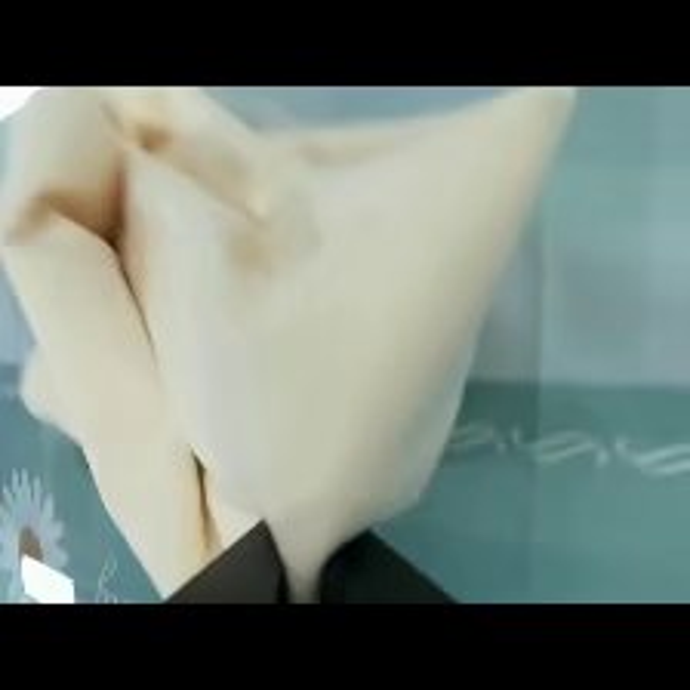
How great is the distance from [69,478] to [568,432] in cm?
34.8

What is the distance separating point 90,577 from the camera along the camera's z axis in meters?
0.456

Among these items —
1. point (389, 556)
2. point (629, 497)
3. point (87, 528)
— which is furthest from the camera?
point (87, 528)

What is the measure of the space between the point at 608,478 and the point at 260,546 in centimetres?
11.2

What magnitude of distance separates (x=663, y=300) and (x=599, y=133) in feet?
0.171

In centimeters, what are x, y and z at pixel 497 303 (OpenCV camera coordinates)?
(6.5, -2.6, 23.1)

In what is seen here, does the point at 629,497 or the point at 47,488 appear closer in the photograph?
the point at 629,497

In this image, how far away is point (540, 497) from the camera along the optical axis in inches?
8.93

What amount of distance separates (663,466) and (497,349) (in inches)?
2.40

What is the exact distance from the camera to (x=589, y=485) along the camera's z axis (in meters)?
0.215

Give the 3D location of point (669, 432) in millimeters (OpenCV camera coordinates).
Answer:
(103, 14, 197)

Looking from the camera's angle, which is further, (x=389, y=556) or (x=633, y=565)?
(x=633, y=565)

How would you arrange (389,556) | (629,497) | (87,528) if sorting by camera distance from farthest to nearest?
(87,528) > (629,497) > (389,556)

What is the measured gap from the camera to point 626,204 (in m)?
0.201

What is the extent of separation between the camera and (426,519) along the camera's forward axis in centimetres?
26.0

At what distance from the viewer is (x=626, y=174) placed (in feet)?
0.657

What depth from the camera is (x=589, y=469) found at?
214mm

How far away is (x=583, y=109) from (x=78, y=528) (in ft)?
1.266

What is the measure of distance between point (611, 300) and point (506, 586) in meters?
0.100

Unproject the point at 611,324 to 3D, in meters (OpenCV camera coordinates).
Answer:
(0.091, -0.017, 0.205)

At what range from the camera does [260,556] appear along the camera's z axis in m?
0.157

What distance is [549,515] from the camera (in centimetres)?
22.5
